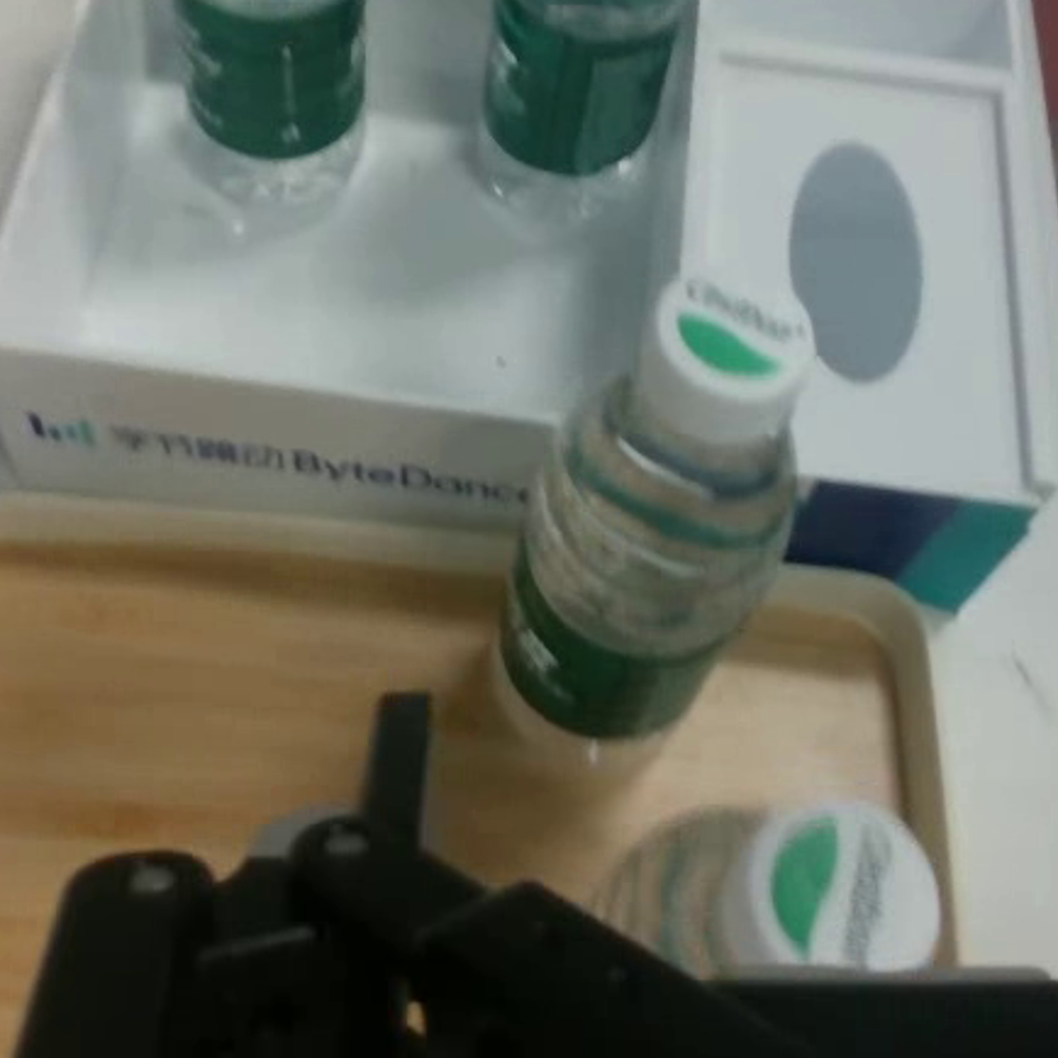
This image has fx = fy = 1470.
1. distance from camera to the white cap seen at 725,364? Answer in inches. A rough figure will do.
From where the picture was taken, the white cap seen at 725,364 is about 11 inches away.
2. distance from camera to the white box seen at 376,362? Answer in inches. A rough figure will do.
From where the picture was taken, the white box seen at 376,362 is about 19 inches away.
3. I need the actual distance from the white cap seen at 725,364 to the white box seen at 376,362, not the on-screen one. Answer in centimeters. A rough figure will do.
The white cap seen at 725,364 and the white box seen at 376,362 are 23 centimeters apart.
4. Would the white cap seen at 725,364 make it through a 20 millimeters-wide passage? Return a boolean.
False
